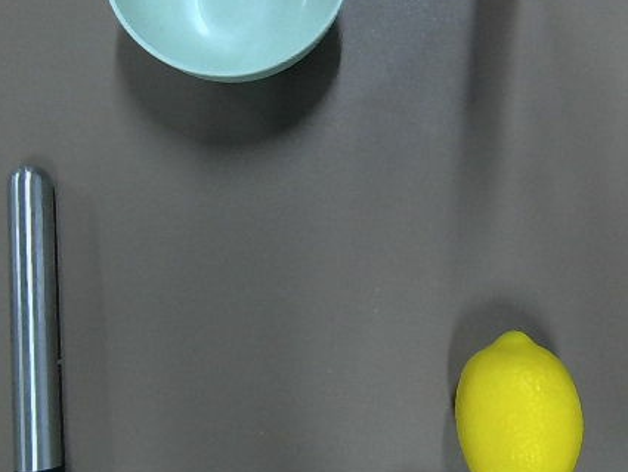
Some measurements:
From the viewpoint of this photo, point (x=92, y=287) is 41cm away.
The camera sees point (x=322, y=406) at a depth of 39cm.
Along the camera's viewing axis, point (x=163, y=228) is 41cm out.
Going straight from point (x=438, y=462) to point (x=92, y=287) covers 23cm.
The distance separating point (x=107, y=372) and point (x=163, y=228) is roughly 9cm.
